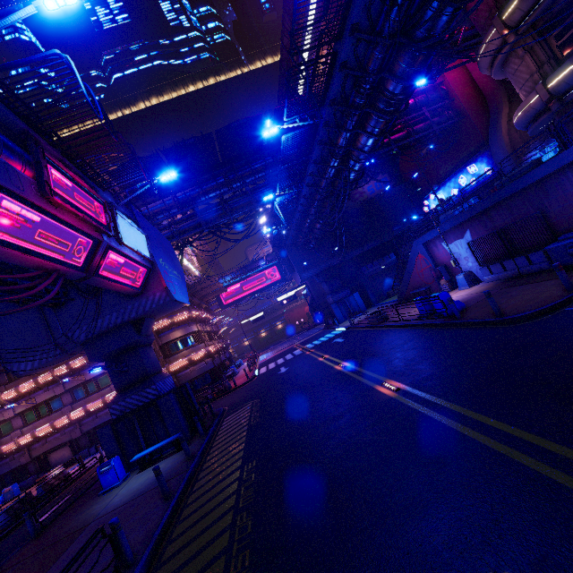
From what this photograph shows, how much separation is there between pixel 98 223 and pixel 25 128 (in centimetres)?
330

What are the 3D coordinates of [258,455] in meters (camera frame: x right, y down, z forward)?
(-0.96, 5.75, 9.77)

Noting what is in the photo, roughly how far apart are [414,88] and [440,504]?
51.4ft

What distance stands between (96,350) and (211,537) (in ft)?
43.5

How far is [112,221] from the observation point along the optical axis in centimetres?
1210

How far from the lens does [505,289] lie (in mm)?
14430

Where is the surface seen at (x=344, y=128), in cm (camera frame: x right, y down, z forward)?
(318, -870, 1577)

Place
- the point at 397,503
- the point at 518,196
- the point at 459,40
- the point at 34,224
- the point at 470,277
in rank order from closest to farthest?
the point at 397,503 → the point at 34,224 → the point at 518,196 → the point at 470,277 → the point at 459,40

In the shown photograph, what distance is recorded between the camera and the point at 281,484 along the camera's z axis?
24.0ft

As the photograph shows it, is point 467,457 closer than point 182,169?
Yes

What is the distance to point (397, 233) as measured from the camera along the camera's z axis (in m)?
39.7

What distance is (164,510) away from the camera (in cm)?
861

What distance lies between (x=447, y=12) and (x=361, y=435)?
13.9 meters

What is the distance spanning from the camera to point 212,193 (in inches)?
1045

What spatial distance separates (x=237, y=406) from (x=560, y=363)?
1694 centimetres

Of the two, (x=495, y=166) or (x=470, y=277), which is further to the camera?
(x=495, y=166)

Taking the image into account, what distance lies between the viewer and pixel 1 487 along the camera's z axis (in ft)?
90.9

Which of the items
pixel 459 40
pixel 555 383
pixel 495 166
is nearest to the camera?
pixel 555 383

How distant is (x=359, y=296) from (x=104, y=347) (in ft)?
96.0

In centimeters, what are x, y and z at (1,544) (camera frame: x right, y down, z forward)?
(-1406, 1273, 1412)

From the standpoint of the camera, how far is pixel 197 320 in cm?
3475

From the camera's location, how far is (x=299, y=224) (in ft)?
103

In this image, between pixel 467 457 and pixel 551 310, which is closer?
pixel 467 457
